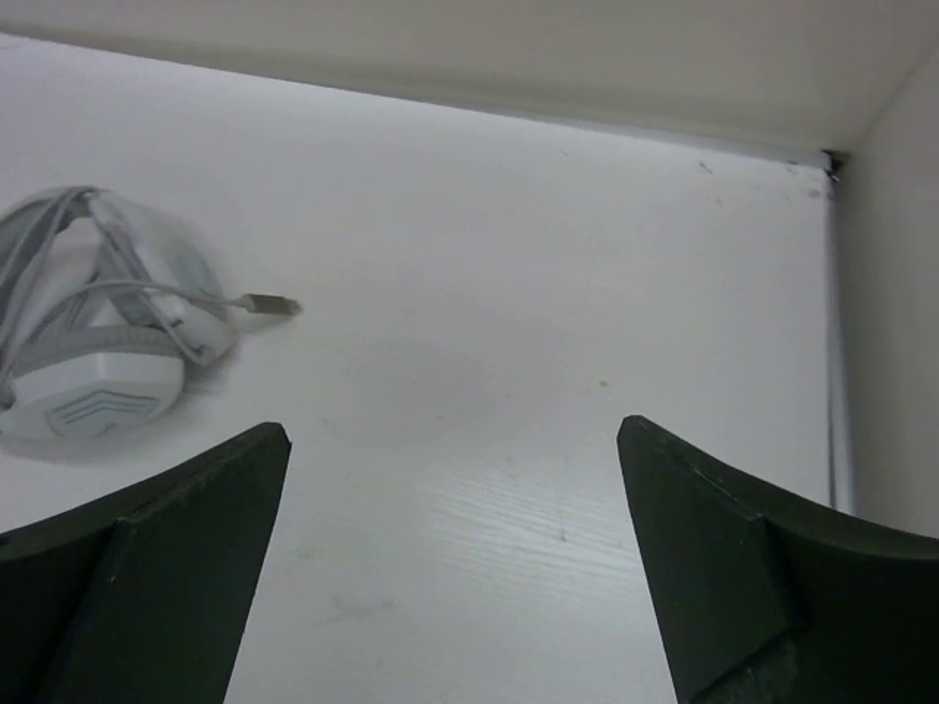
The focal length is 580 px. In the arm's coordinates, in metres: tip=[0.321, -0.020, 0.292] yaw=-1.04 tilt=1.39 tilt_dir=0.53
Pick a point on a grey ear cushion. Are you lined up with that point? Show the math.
Grey ear cushion: pixel (115, 338)
Where the gripper would land if it went straight down: (472, 586)
Error right in the image ≈ -0.227 m
Error up in the image ≈ 0.138 m
Image right, in the arm's axes = (cos(yaw), sin(yaw)) = (cos(-1.04), sin(-1.04)) = (0.506, -0.862)
Image up, in the arm's axes = (-sin(yaw), cos(yaw)) = (0.862, 0.506)
Move = error right × image right + error up × image up = -0.227 × (0.506, -0.862) + 0.138 × (0.862, 0.506) = (0.004, 0.266) m
Goal = tip + move = (0.321, -0.020) + (0.004, 0.266) = (0.325, 0.246) m
Length of the move = √(0.004² + 0.266²) = 0.266 m
Lined up (within 0.02 m)? 0.266 ≥ 0.02, so no
